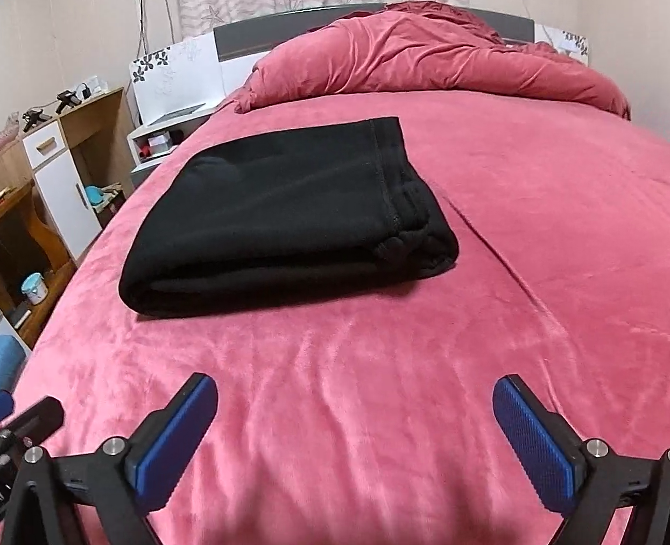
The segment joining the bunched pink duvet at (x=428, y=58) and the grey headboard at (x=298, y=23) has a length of 88.8 cm.
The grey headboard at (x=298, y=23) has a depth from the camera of 137.7 cm.
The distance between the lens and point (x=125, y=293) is 25.4 cm.
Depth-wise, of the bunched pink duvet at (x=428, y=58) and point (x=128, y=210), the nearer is point (x=128, y=210).
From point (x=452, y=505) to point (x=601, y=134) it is 94.1 cm.
